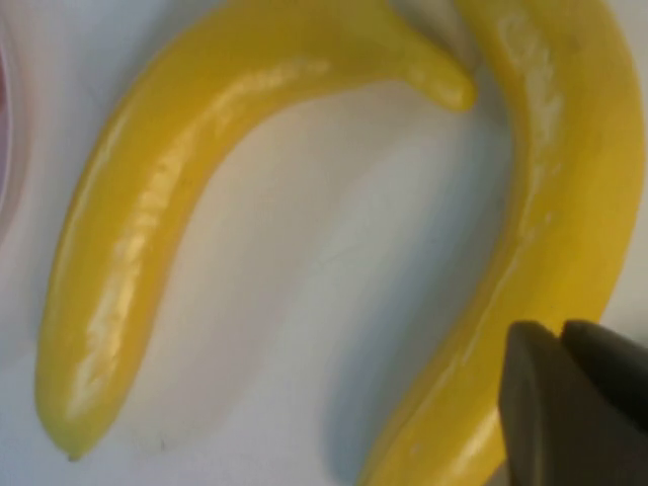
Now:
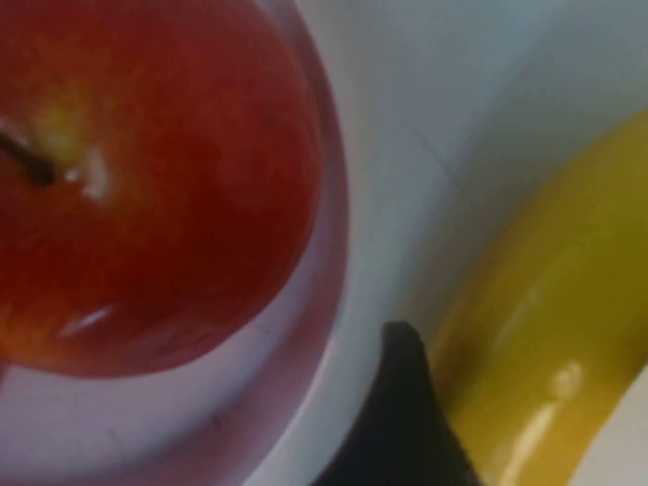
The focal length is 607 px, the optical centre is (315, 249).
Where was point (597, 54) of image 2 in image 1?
[188, 15]
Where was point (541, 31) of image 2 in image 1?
out of view
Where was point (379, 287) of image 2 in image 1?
[50, 173]
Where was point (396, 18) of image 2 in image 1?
out of view
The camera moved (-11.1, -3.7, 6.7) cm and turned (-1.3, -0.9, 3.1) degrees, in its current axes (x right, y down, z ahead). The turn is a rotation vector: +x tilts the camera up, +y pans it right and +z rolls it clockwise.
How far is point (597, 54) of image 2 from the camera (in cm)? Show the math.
Match in image 1: (188, 15)
Lens distortion: small
Corrected for the turn = (188, 15) rotated by (1.3, 0.9, -3.1) degrees = (184, 7)
Disparity in x = 184 - 597 = -413 px
Pixels from centre = 184 - 315 = -131 px
Depth = (focal length * move right - pixels from centre * move ahead) / disparity = (607 * (-11.1) - (-131) * 6.7) / (-413) = (-6737.7 - (-877.7)) / (-413) = -5860 / (-413) = 14.2 cm
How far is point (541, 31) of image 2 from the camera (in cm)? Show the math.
Match in image 1: out of view, so can't triangulate
Depth ~ 14.5 cm
